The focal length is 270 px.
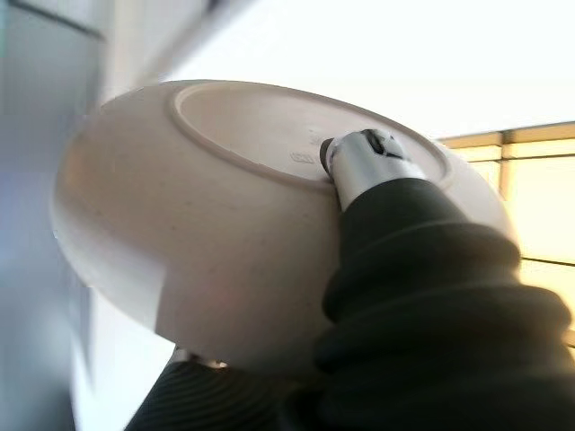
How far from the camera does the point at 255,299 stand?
0.070 meters

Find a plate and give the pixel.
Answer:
[225, 224]

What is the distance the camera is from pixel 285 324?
71 mm
